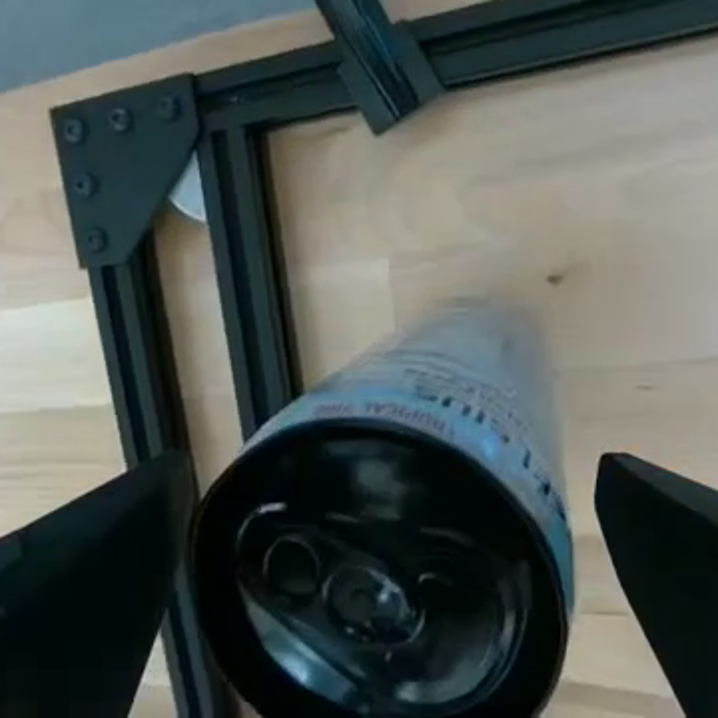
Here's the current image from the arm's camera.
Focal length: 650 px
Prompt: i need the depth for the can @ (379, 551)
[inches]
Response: 3.4

